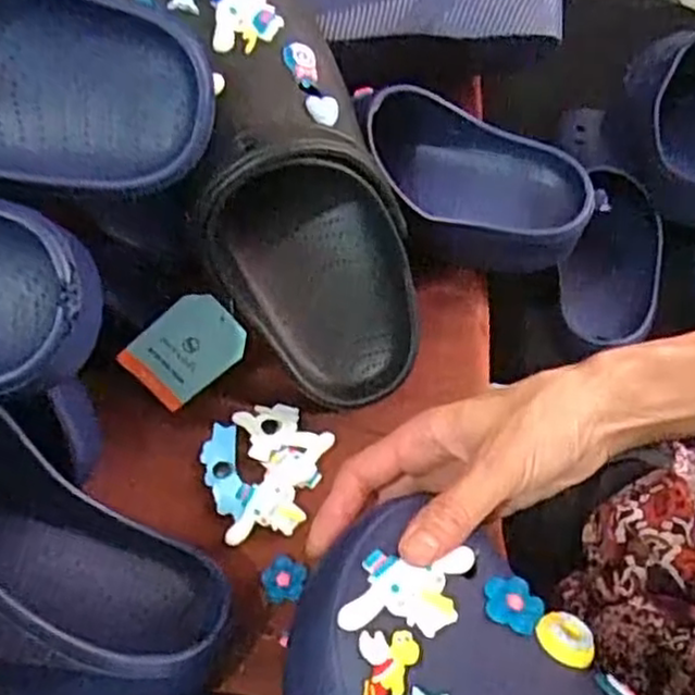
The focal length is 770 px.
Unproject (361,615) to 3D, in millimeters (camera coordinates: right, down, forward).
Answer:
(6, 107, 307)

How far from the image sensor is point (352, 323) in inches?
18.33

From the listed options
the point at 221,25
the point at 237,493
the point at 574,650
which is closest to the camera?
the point at 574,650

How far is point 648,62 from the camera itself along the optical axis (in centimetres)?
75.6

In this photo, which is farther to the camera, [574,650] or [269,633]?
[269,633]

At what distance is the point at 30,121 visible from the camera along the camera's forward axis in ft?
1.19

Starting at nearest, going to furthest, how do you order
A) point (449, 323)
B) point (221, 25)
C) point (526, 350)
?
point (221, 25) < point (449, 323) < point (526, 350)

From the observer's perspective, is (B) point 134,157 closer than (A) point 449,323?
Yes

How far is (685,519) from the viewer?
1.587 feet

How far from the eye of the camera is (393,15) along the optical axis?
1.717ft

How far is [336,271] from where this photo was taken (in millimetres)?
458

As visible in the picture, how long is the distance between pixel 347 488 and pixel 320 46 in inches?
9.52

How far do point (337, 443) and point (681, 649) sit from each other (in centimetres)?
22.5

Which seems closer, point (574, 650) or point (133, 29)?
point (574, 650)

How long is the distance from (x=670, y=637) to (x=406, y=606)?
0.21 metres

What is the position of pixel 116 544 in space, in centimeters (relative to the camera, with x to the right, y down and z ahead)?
(-12.4, 10.6, 41.6)

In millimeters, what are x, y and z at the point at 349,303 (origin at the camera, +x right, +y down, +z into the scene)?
(1, -26, 463)

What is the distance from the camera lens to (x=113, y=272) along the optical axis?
0.45m

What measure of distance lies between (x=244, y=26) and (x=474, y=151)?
0.628 feet

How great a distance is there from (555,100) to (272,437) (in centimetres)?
49.4

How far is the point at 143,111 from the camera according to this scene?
14.09 inches

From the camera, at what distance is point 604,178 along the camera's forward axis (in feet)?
2.24

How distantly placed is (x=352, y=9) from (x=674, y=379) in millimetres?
322
